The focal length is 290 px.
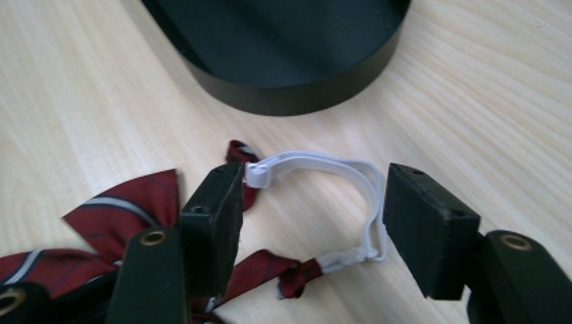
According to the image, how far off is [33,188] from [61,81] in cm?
7.9

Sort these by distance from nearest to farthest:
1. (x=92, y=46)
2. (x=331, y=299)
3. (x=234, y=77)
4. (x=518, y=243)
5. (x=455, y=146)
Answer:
(x=518, y=243) → (x=331, y=299) → (x=455, y=146) → (x=234, y=77) → (x=92, y=46)

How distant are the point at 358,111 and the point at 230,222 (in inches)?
4.65

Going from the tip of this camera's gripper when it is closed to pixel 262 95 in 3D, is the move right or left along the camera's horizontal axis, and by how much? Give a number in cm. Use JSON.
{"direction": "left", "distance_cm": 2.1}

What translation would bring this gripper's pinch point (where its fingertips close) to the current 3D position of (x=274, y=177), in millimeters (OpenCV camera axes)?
(-15, 2, 50)

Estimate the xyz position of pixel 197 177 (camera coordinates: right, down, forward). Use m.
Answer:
(-0.050, 0.009, 0.168)

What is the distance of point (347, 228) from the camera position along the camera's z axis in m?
0.15

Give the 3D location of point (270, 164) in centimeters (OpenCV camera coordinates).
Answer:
(-0.7, 0.1, 14.4)

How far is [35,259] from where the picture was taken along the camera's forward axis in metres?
0.15

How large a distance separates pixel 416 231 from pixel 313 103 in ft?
0.33

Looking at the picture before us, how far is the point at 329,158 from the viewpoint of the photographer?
0.15 metres

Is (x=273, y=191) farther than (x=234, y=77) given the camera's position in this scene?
No

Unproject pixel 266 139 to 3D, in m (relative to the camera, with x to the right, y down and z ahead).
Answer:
(-0.011, -0.013, 0.172)

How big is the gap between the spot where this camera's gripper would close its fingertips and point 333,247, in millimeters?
51

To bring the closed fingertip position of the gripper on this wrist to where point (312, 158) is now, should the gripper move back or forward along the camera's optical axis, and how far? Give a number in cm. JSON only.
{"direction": "forward", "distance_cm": 3.9}

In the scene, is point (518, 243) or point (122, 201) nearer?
point (518, 243)

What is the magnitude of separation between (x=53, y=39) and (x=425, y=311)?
30.4 centimetres

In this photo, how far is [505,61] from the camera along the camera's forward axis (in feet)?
0.57

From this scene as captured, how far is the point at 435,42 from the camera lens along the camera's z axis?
0.18 m

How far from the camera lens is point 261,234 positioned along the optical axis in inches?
5.98

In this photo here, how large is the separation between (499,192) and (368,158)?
0.218ft

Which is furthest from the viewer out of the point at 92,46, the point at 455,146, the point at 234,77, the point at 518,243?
the point at 92,46

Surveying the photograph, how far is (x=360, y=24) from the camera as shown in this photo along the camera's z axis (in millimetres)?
194

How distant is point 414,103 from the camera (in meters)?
0.17

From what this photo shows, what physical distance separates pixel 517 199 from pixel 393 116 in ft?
0.24

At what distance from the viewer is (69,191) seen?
17.3cm

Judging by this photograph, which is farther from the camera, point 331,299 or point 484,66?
point 484,66
